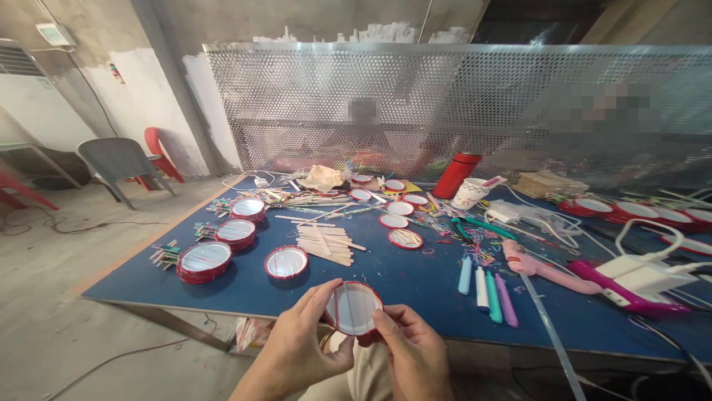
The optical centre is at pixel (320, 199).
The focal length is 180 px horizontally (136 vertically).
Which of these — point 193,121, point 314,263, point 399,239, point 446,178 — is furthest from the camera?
point 193,121

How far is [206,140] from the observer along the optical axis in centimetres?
230.2

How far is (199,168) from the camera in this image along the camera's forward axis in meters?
2.478

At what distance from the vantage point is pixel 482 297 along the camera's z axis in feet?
0.906

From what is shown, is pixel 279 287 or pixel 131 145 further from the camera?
pixel 131 145

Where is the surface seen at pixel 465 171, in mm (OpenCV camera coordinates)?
(431, -109, 525)

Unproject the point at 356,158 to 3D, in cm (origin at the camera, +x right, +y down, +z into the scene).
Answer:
(14.3, -21.7, 72.6)

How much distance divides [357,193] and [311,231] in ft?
0.835

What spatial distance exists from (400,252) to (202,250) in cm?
37.2

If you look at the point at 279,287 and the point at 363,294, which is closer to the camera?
the point at 363,294

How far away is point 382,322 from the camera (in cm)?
20.2

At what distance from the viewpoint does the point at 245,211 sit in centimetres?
40.0

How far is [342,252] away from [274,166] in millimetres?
553

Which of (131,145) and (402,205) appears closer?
(402,205)

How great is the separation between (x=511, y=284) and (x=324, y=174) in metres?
0.547

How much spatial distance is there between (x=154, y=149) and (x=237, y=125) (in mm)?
2308

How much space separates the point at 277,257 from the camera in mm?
311

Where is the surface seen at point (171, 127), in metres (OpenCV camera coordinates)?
(-1.671, -1.044, 1.963)

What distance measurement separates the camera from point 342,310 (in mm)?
223

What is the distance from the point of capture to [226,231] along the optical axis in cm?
35.9

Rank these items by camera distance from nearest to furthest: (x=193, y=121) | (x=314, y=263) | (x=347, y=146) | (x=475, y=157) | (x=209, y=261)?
(x=209, y=261) < (x=314, y=263) < (x=475, y=157) < (x=347, y=146) < (x=193, y=121)

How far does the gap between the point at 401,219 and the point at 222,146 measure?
2.746 m

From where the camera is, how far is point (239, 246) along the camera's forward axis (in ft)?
1.149
